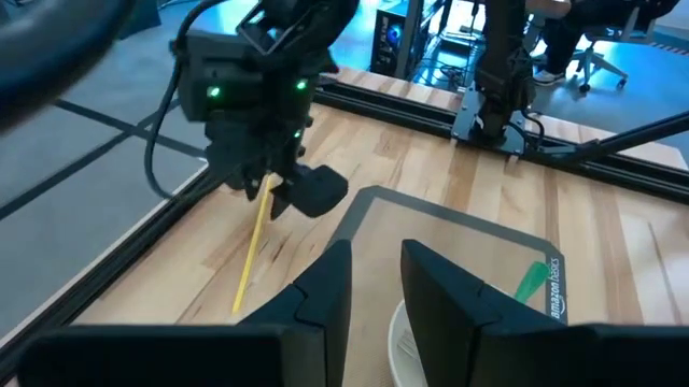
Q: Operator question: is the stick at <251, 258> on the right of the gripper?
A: No.
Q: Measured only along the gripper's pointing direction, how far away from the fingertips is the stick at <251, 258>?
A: About 0.292 meters.
